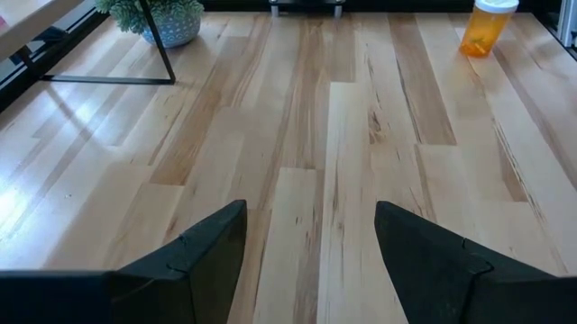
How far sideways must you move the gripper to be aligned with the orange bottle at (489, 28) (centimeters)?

right: 24.5

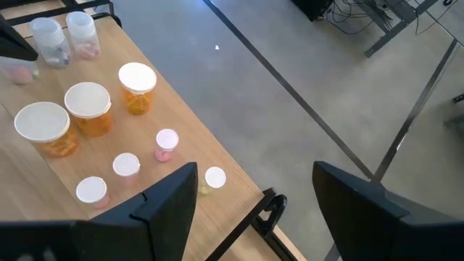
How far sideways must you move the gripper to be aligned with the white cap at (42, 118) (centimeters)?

left: 21.4

